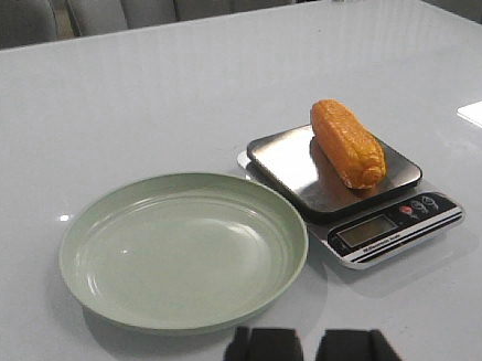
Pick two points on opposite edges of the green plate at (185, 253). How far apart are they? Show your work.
Real size ≈ 19.0 cm
Edge pixels: (60, 253), (306, 253)
Apparent size = 306 - 60 = 246 px
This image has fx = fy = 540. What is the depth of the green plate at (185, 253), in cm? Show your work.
Distance from the camera = focal length * real size / apparent size = 540 * 19.0 / 246 = 41.7 cm
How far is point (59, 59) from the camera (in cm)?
77.7
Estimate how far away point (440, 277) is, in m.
0.473
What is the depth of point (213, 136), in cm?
63.5
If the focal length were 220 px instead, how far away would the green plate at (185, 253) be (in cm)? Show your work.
Distance from the camera = focal length * real size / apparent size = 220 * 19.0 / 246 = 17.0 cm
